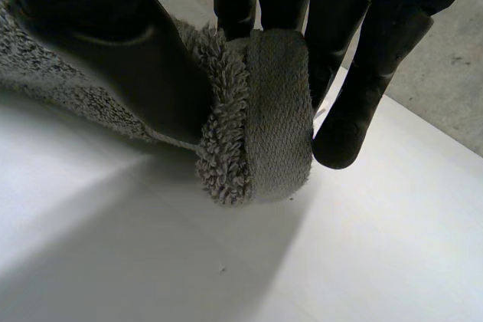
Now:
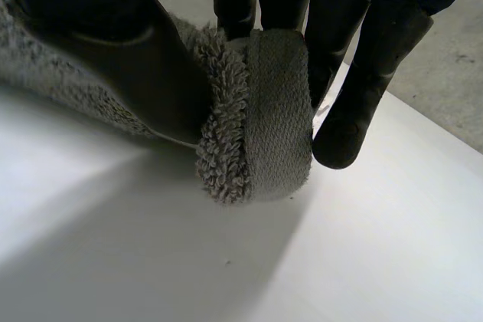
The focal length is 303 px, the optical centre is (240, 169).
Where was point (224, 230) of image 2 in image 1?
[221, 235]
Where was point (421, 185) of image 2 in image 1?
[419, 188]
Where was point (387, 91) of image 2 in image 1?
[385, 93]
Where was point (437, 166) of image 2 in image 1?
[435, 168]
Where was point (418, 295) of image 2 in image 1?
[419, 299]
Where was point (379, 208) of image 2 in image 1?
[378, 211]
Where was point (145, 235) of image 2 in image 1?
[140, 242]
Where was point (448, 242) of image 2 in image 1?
[448, 245]
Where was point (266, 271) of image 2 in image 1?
[265, 277]
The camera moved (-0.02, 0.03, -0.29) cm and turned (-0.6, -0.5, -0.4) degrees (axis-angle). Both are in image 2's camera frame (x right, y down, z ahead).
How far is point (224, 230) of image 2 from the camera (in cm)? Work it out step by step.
Same point in image 1: (221, 235)
Lens distortion: small
Without the rotation = (221, 235) rotated by (0.6, 0.5, 0.4) degrees = (223, 232)
Parallax in y = 232 - 230 = 2 px, too small to triangulate
Depth by eye: about 13.9 cm
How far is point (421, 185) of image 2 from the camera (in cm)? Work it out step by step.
Same point in image 1: (419, 188)
Lens distortion: small
Without the rotation = (419, 188) rotated by (0.6, 0.5, 0.4) degrees = (422, 186)
Parallax in x = 422 - 421 = 1 px, too small to triangulate
Depth by eye: about 27.8 cm
